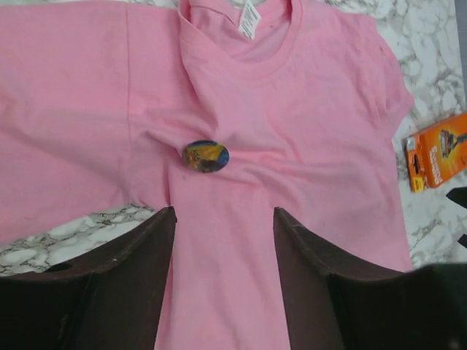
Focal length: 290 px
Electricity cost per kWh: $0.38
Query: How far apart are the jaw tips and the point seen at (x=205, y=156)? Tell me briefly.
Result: 12.7 centimeters away.
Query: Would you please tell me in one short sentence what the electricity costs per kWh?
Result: The electricity costs $0.38 per kWh.
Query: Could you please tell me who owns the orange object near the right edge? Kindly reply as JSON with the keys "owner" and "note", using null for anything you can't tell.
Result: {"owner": null, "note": "The photo can't show who owns it."}
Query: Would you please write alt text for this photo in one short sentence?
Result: A pink garment with a small dark oval object on it lies on a grey and white marbled surface.
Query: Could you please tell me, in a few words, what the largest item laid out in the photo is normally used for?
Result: Wearing as clothing
